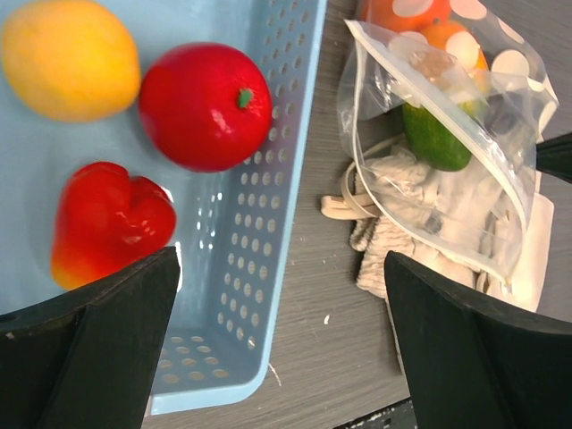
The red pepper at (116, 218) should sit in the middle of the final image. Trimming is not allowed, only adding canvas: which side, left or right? left
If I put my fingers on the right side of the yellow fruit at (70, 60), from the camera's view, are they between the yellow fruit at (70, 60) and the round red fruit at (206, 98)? yes
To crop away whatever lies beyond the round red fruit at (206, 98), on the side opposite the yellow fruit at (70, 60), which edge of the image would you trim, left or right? right
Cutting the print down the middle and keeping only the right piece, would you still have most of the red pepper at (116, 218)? no
